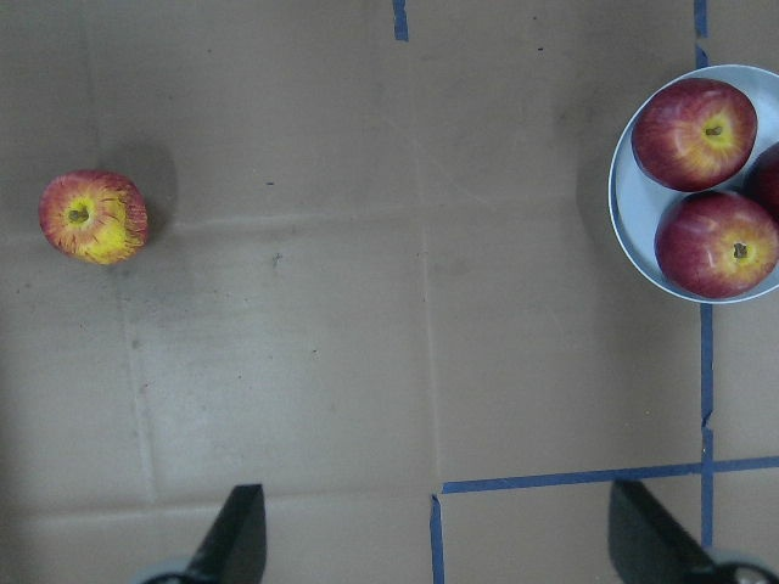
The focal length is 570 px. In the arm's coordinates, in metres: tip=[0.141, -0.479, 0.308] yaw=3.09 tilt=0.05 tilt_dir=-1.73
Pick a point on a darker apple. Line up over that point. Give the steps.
Darker apple: pixel (696, 128)
Spot straight below the gripper: (408, 344)
Offset right in the image ~ 0.197 m
Offset up in the image ~ 0.152 m
Image right, in the arm's axes = (cos(yaw), sin(yaw)) = (cos(3.09), sin(3.09)) = (-0.999, 0.052)
Image up, in the arm's axes = (-sin(yaw), cos(yaw)) = (-0.052, -0.999)
Move = offset right * image right + offset up * image up = 0.197 * (-0.999, 0.052) + 0.152 * (-0.052, -0.999) = (-0.205, -0.142) m
Target = tip + move = (0.141, -0.479) + (-0.205, -0.142) = (-0.064, -0.621) m
Distance to move = sqrt((-0.205)**2 + (-0.142)**2) = 0.249 m
Lined up to begin with (within 0.02 m)? 0.249 >= 0.02, so no
